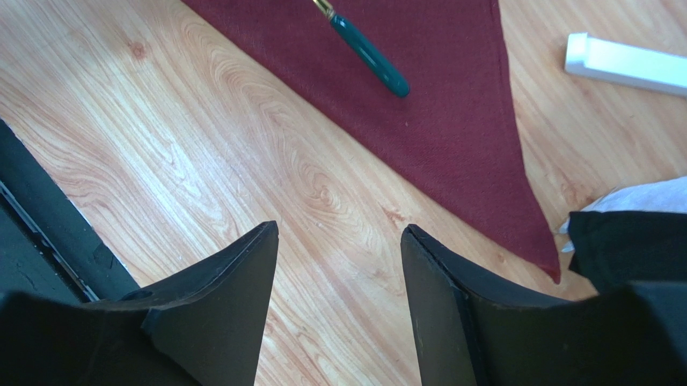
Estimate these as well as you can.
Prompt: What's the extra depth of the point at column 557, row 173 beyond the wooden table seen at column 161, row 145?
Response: 51 millimeters.

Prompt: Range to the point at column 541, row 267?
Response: 308 millimeters.

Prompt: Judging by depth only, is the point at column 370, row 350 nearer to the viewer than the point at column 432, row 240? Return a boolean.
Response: False

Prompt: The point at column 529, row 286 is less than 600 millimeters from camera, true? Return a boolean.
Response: True

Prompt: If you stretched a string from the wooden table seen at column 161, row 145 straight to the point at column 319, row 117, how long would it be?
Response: 136 millimeters.

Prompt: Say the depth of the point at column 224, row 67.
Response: 300 millimeters.

